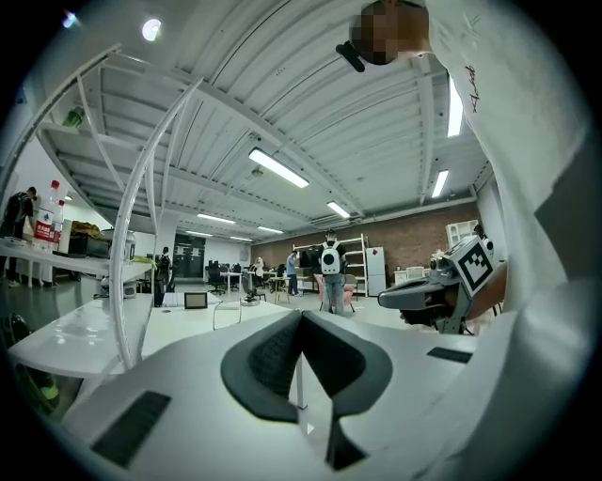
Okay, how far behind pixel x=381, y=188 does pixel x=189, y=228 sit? 1.23 m
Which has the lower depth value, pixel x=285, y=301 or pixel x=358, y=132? Pixel x=358, y=132
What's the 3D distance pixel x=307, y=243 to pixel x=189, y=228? 4.53 m
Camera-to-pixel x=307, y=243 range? 5.61 m
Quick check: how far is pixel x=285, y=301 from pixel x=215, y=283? 2.75 m
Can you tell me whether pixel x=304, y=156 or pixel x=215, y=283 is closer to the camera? Pixel x=304, y=156
